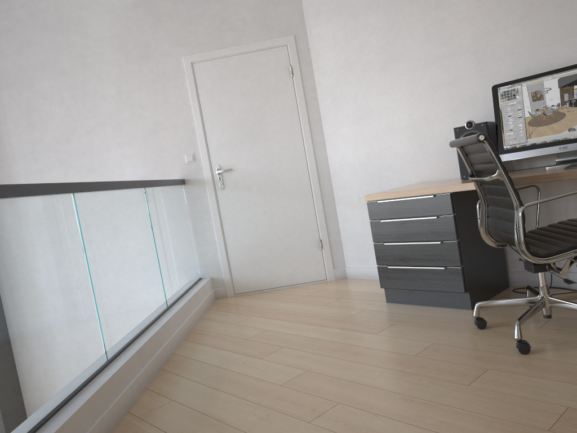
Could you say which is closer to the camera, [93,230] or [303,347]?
[93,230]

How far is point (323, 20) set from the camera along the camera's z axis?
13.4 feet

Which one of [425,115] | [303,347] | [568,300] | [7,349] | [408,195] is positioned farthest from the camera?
[425,115]

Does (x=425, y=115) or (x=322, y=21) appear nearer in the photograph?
(x=425, y=115)

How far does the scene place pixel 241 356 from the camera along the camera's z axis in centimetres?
283

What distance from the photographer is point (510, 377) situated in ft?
6.62

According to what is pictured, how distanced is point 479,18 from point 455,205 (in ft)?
4.08

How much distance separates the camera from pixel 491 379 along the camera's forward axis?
2024 millimetres

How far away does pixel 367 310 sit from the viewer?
3.29m

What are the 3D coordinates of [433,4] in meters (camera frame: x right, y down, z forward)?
(0.97, -1.43, 3.36)

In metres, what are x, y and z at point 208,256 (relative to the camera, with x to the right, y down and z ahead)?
(-0.71, 0.35, 4.44)

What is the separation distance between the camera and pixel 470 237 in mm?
2972

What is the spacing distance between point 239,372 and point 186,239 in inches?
72.1

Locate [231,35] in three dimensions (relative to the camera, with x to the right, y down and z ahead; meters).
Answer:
(-0.48, -1.55, 4.27)

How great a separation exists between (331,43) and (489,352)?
2.75 meters

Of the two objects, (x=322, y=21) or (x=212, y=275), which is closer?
(x=322, y=21)

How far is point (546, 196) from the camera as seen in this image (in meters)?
3.05

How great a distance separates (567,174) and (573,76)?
2.23 ft

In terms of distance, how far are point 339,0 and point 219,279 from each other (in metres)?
2.53

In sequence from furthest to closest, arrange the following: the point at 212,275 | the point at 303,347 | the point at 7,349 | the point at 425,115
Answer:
the point at 212,275, the point at 425,115, the point at 303,347, the point at 7,349

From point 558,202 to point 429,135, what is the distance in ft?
3.16

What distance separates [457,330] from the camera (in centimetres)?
264

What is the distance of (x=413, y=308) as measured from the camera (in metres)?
3.16
